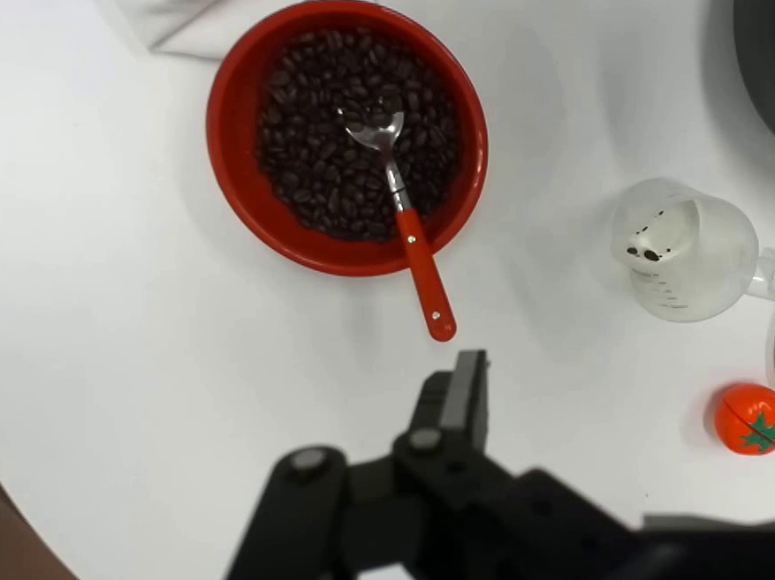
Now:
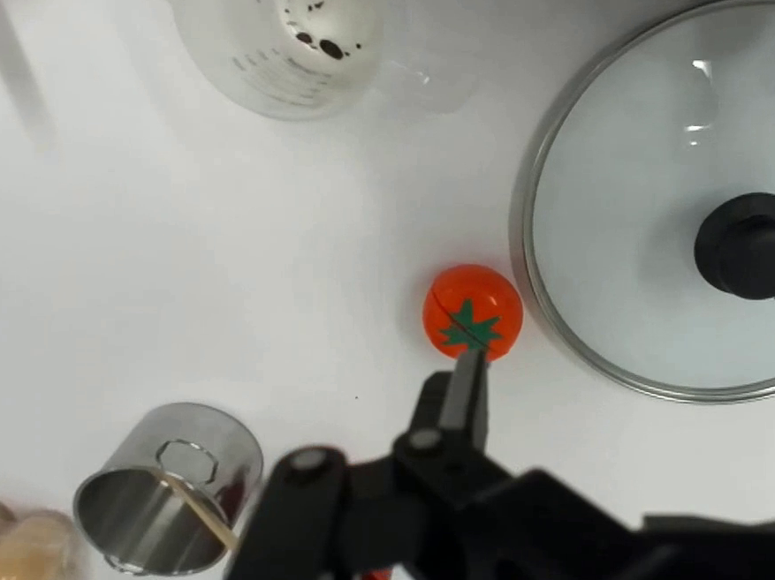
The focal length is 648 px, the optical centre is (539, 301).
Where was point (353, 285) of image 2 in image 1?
[652, 410]
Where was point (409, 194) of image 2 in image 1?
[697, 340]
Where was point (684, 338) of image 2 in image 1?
out of view
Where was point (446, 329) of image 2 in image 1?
[746, 435]
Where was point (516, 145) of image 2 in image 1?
[774, 297]
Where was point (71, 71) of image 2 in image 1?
[472, 293]
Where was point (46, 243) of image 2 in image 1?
hidden
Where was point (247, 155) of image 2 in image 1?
[586, 331]
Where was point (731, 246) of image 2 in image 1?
out of view
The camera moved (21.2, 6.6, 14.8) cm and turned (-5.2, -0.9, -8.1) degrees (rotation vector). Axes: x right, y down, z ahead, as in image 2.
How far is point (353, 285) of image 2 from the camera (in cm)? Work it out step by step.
In image 1: (652, 410)
Lens distortion: small
Corrected for the turn = (652, 410) rotated by (5.2, 0.9, 8.1) degrees = (649, 366)
Shift in x = 649 − 353 = 296 px
Pixels from centre = 649 − 539 = 110 px
Depth = (focal length × move right − pixels from centre × move ahead) / shift = (648 × 21.2 − 110 × 14.8) / 296 = (13737.6 − 1628) / 296 = 12109.6 / 296 = 40.9 cm
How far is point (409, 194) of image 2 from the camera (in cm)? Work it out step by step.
In image 1: (697, 340)
Lens distortion: small
Corrected for the turn = (697, 340) rotated by (5.2, 0.9, 8.1) degrees = (704, 304)
Shift in x = 704 − 409 = 295 px
Pixels from centre = 704 − 539 = 165 px
Depth = (focal length × move right − pixels from centre × move ahead) / shift = (648 × 21.2 − 165 × 14.8) / 295 = (13737.6 − 2442) / 295 = 11295.6 / 295 = 38.3 cm
